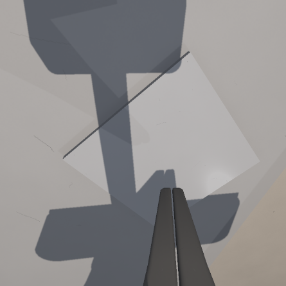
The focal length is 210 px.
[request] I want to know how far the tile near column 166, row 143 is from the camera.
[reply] about 12.7 centimetres
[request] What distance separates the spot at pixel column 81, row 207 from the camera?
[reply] about 15.1 centimetres
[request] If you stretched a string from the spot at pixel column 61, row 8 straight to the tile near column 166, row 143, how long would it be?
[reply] about 8.4 centimetres
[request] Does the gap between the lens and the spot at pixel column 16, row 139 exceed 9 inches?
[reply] no
